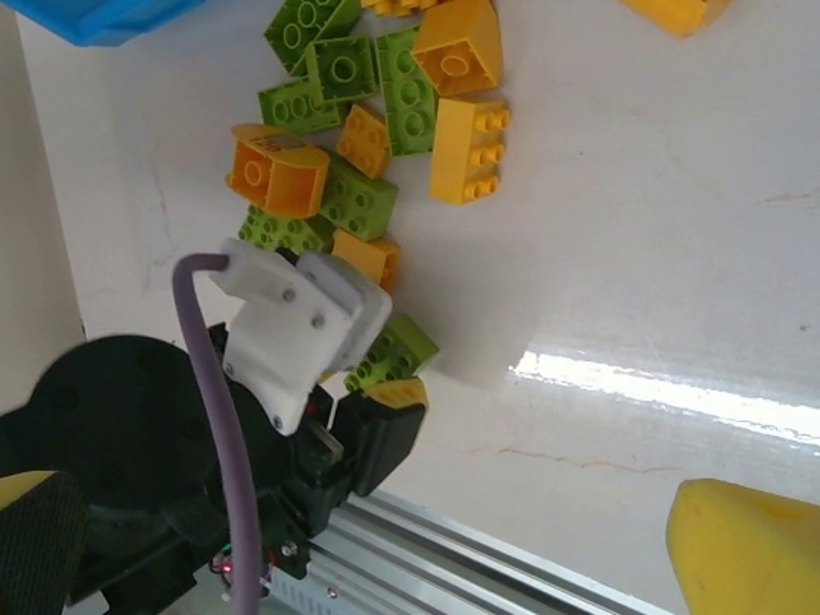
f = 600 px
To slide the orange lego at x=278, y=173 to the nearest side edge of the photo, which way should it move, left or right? Left.
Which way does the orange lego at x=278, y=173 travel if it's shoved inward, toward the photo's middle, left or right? Right.
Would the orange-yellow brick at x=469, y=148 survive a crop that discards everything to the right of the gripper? No.
